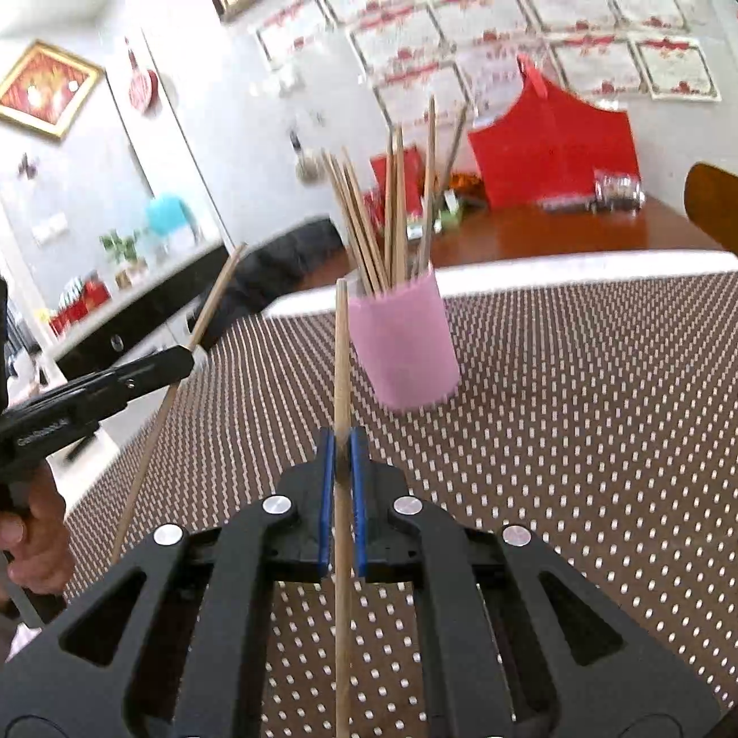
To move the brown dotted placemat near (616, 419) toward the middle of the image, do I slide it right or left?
left

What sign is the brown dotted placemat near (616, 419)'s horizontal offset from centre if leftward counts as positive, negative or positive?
negative

